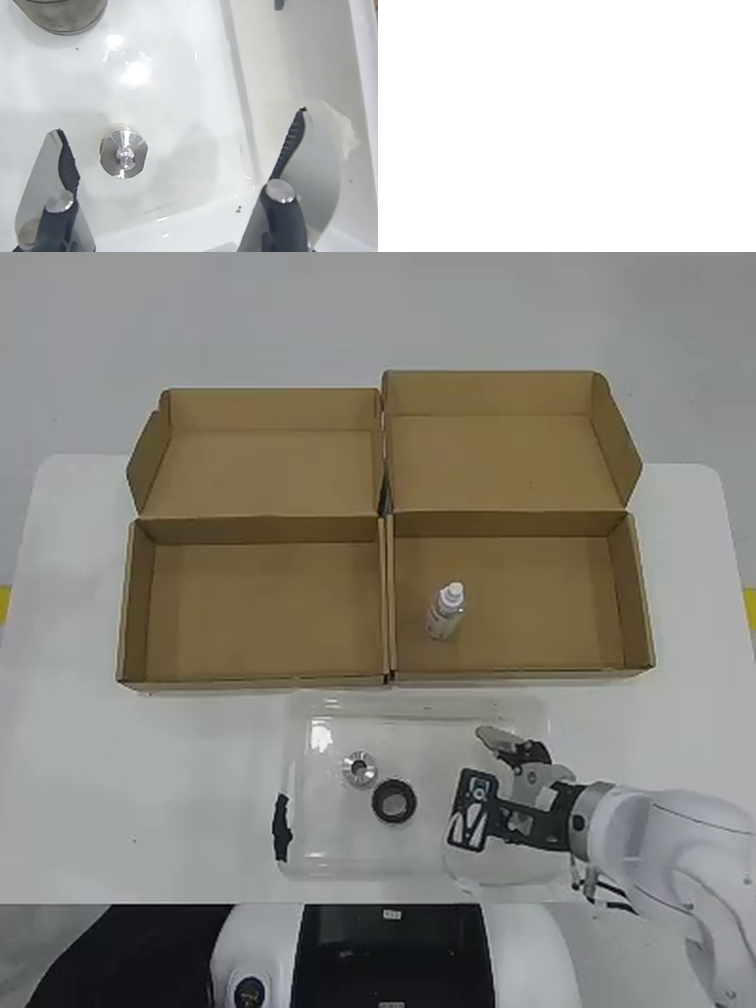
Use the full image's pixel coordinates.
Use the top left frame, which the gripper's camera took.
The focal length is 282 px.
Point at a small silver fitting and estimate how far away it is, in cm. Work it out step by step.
Location: (123, 156)
Endpoints: (116, 177), (128, 129)
Size in pixels = √((128 − 116)² + (177 − 129)²) = 49 px
True size ≈ 3.2 cm
Distance = focal length × true size ÷ size in pixels = 282 × 3.2 ÷ 49 = 18.4 cm
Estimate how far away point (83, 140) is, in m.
0.180
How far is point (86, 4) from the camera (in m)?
0.134
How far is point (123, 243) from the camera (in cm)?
19.1
